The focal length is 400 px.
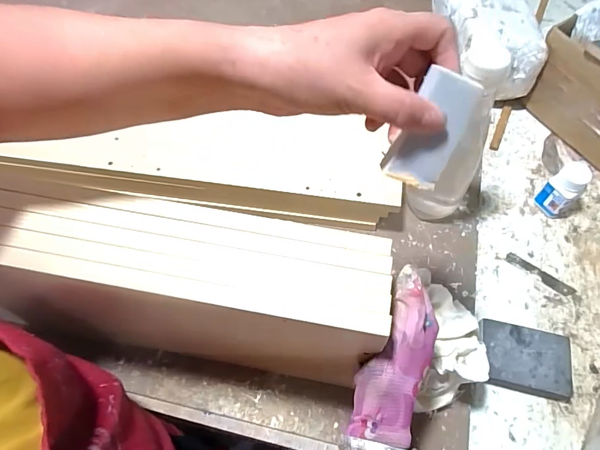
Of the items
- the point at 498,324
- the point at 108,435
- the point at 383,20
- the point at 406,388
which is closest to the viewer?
the point at 383,20

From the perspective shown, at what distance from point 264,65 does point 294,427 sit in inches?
13.84

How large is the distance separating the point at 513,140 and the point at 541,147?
0.141ft

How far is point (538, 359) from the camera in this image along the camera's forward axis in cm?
41.8

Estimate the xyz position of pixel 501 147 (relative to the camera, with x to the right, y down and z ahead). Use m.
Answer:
(0.325, -0.122, 0.627)

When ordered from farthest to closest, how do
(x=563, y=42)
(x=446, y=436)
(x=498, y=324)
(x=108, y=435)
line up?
(x=563, y=42)
(x=498, y=324)
(x=446, y=436)
(x=108, y=435)

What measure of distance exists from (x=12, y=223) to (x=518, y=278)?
0.546 meters

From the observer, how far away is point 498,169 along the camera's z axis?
60.4 cm

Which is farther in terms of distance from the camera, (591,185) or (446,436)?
(591,185)

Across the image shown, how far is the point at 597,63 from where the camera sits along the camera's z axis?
1.743 ft

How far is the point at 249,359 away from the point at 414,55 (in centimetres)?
32.4

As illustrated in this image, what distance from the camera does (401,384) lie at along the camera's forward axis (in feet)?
0.928

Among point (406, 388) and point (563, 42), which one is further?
point (563, 42)

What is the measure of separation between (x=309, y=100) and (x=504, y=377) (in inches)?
14.57

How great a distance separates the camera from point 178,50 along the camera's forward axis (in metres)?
0.238

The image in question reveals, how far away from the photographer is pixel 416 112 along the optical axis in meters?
0.224

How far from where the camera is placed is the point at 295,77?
225 millimetres

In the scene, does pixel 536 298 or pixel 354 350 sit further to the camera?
pixel 536 298

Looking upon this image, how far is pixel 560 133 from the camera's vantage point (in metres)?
0.630

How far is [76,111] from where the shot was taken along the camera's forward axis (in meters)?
0.271

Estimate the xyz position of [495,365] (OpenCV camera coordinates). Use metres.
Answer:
(0.219, 0.157, 0.418)

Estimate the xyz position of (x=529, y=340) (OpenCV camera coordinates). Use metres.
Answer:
(0.265, 0.134, 0.432)

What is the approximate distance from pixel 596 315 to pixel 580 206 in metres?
0.173
